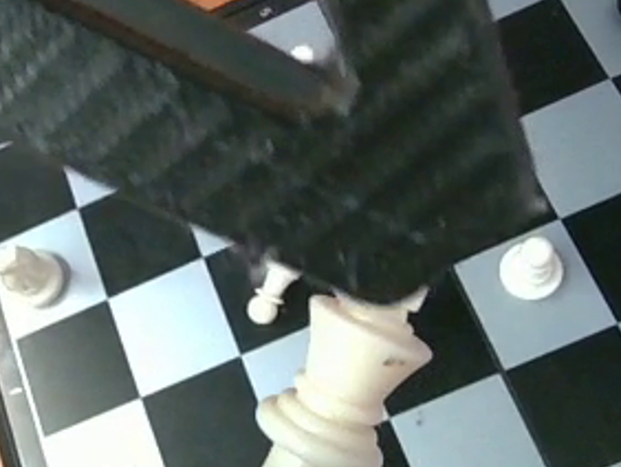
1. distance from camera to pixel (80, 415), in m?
0.247 m or so.
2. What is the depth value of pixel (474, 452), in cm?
That's 23.1 cm.
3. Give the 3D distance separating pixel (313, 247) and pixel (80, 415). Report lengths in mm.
approx 205 mm
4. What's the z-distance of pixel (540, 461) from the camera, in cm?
Approximately 22.8 cm.
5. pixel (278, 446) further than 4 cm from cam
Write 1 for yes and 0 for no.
1
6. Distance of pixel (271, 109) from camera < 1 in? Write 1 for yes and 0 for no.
0
